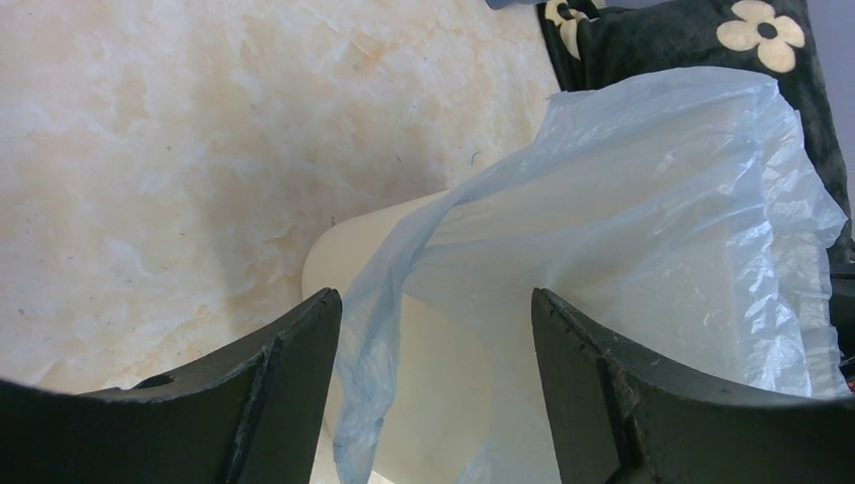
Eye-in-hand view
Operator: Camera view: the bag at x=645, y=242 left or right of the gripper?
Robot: Right
